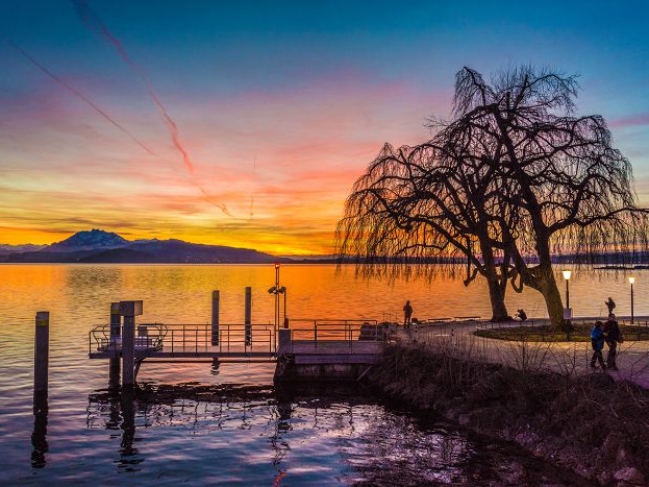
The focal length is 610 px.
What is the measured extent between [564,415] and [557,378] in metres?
1.95

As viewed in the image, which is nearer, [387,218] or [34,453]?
[34,453]

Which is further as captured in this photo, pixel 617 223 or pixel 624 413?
pixel 617 223

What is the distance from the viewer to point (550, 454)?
1704 cm

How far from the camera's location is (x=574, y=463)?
52.9ft

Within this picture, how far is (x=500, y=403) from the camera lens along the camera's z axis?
21.0 m

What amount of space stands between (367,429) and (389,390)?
202 inches

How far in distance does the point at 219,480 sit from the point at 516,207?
1612cm

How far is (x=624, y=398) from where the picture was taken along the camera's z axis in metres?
16.5

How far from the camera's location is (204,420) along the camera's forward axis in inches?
955

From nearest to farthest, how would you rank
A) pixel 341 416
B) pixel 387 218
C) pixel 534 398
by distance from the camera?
pixel 534 398 → pixel 341 416 → pixel 387 218

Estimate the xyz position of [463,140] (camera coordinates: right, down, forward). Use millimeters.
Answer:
(6341, -4720, 27995)

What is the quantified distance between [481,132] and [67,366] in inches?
1096

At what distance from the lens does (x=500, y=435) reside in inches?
770

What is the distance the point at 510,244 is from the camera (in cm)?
2887

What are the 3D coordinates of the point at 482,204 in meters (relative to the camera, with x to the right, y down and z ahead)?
(6.97, -1.70, 26.93)

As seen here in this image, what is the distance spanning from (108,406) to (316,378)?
945 cm

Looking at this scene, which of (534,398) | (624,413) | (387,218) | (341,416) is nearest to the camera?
(624,413)

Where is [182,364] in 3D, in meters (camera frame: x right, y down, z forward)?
(-8.84, 7.54, 38.16)

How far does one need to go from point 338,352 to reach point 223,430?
862 centimetres

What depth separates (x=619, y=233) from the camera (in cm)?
2672

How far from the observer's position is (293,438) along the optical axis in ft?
70.5
